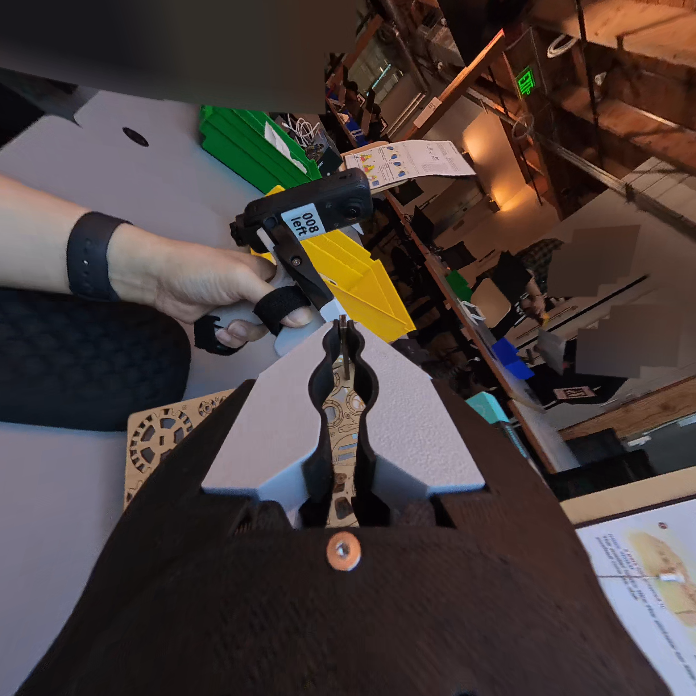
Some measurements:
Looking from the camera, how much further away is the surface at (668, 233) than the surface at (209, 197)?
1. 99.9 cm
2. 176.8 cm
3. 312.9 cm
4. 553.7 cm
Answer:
3.
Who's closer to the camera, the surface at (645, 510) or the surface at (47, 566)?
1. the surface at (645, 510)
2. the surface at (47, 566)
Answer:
2.
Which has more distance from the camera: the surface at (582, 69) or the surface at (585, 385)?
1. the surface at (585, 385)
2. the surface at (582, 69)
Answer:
2.
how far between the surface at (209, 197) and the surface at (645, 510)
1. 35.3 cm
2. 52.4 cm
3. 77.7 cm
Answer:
3.
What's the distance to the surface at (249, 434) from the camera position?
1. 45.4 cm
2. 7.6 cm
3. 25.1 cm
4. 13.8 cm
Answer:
2.
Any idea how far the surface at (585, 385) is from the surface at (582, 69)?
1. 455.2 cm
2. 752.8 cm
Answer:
1.
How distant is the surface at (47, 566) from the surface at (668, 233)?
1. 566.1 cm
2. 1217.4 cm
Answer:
1.
